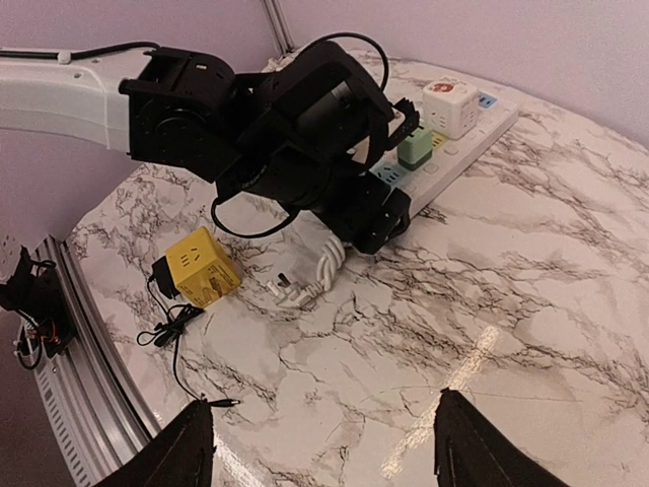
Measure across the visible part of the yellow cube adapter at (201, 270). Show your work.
Real span ~ 7.8 cm
Opposite edges: (181, 241), (219, 297)
Span in the image = sqrt((219 - 181)**2 + (297 - 241)**2) = 68 px
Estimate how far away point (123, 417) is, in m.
0.33
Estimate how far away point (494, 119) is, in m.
0.43
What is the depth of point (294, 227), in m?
0.43
